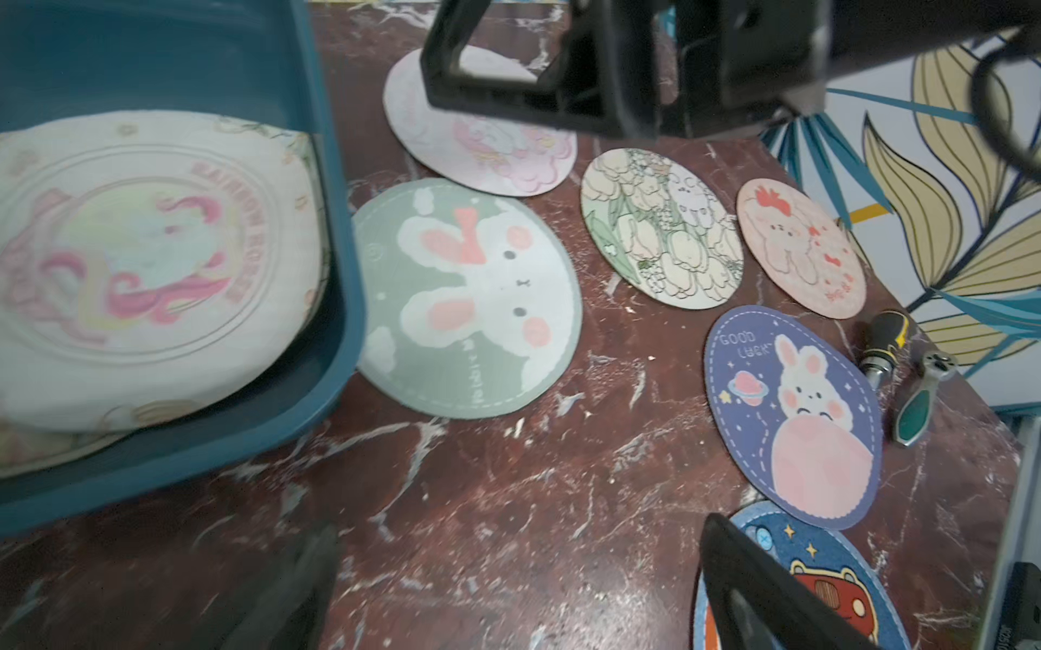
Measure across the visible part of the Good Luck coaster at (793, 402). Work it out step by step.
Real span ≈ 18.0 cm
Edges: (706, 348), (877, 483)
Span in the image = √((877 - 706)² + (483 - 348)²) = 218 px
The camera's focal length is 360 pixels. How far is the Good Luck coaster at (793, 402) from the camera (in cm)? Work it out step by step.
Depth = focal length · real span / span in the image = 360 · 18.0 / 218 = 29.7 cm
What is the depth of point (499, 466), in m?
0.220
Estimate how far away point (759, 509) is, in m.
0.262
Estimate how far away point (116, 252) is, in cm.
18.3
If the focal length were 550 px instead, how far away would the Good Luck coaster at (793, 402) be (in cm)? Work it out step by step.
Depth = focal length · real span / span in the image = 550 · 18.0 / 218 = 45.4 cm
